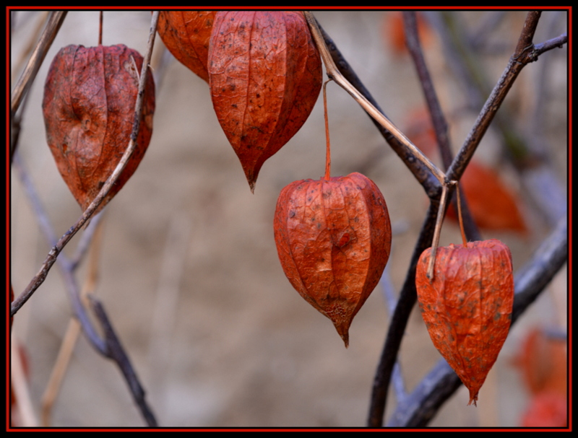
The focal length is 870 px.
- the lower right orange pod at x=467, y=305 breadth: 2.6 centimetres
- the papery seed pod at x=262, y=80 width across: 3.2 centimetres
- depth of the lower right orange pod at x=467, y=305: 23.8 centimetres
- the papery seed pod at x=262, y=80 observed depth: 24.5 centimetres
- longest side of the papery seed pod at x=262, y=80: 5.1 centimetres
